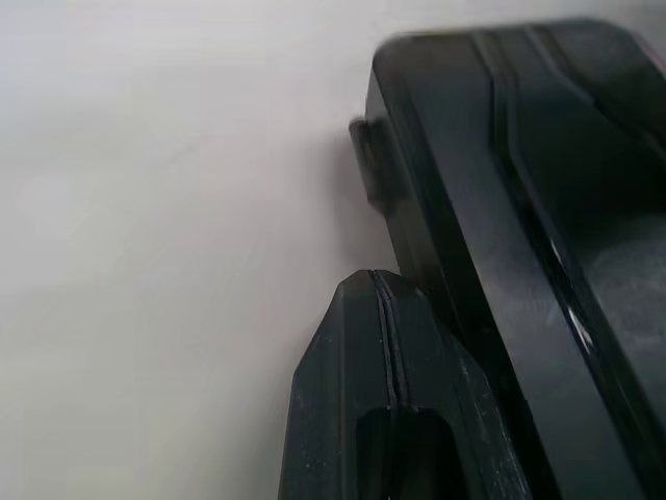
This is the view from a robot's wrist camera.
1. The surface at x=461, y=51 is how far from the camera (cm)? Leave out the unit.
9.9
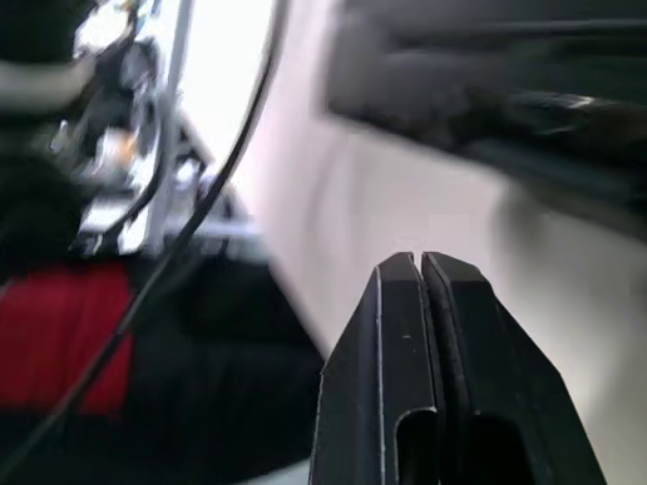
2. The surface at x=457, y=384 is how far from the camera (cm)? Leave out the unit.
6.2
